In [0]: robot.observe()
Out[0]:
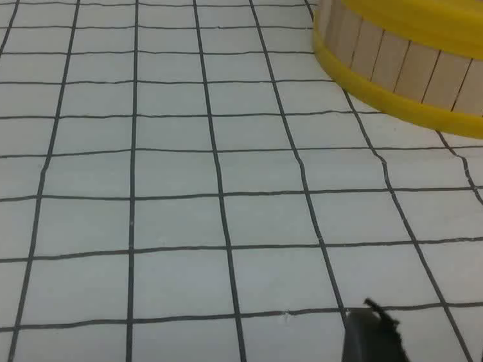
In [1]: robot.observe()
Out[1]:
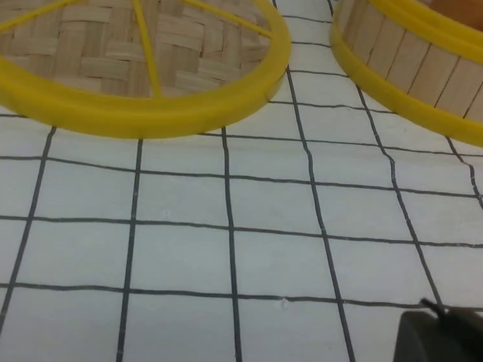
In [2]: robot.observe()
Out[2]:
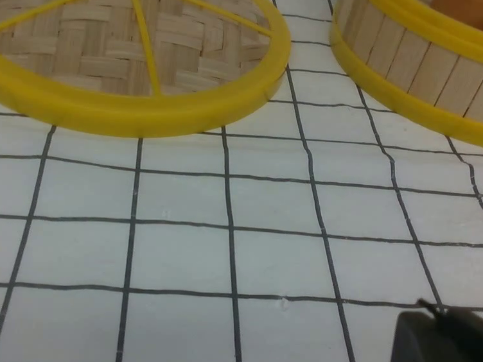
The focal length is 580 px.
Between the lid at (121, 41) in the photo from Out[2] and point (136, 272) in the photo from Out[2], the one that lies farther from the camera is the lid at (121, 41) in the photo from Out[2].
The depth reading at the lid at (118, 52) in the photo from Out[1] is 35.5 cm.
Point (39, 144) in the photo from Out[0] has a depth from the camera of 35.1 cm.
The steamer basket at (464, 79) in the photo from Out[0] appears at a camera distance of 36.6 cm.
